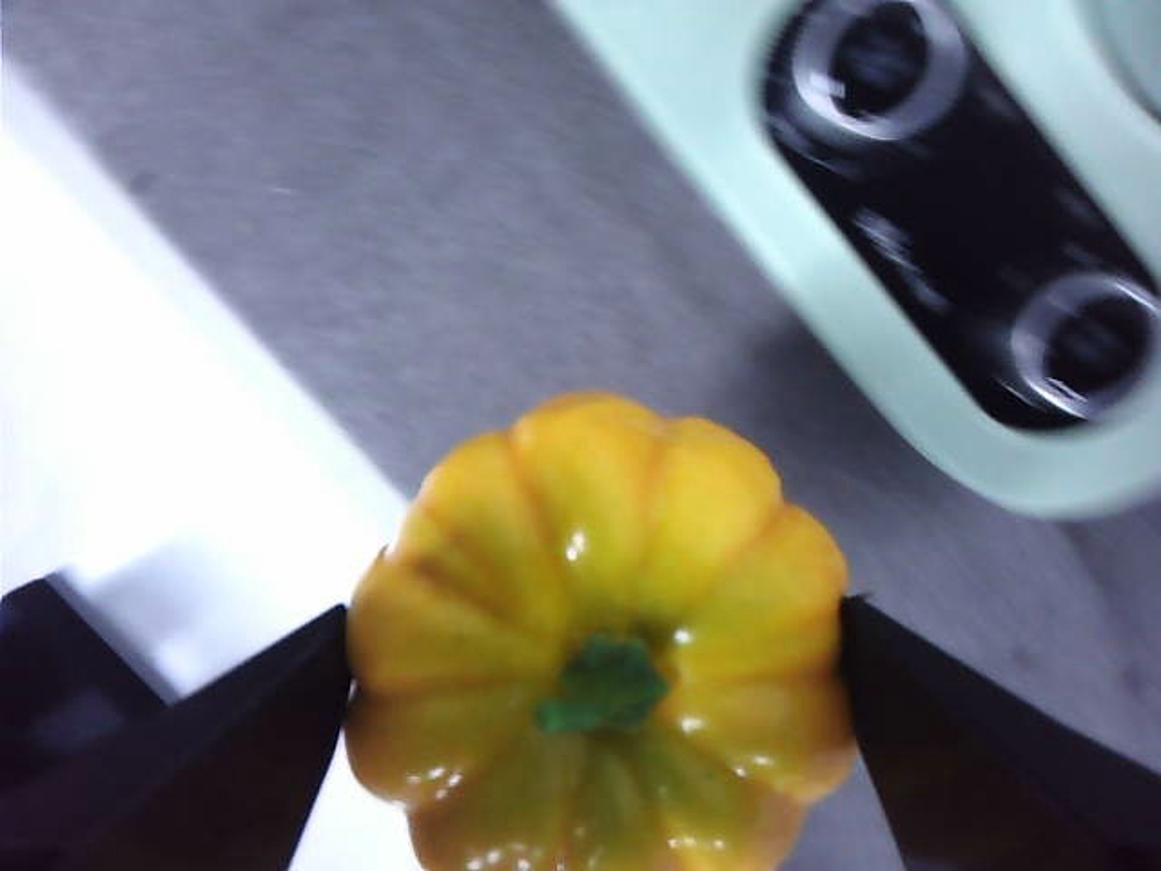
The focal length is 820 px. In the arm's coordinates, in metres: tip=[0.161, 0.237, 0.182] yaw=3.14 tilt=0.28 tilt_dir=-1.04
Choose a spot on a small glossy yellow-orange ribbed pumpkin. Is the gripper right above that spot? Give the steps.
Small glossy yellow-orange ribbed pumpkin: pixel (599, 625)
Where the gripper would land: (601, 629)
Gap right in the picture: about 0.003 m
Gap up in the picture: about 0.008 m
Picture right, in the arm's axes = (cos(yaw), sin(yaw)) = (cos(3.14), sin(3.14)) = (-1.000, 0.002)
Picture up, in the arm's axes = (-sin(yaw), cos(yaw)) = (-0.002, -1.000)
Move = gap right * picture right + gap up * picture up = 0.003 * (-1.000, 0.002) + 0.008 * (-0.002, -1.000) = (-0.003, -0.008) m
Goal = tip + move = (0.161, 0.237) + (-0.003, -0.008) = (0.158, 0.229) m
Distance to move = sqrt((-0.003)^2 + (-0.008)^2) = 0.009 m
Lined up (within 0.02 m)? 0.009 < 0.02, so yes
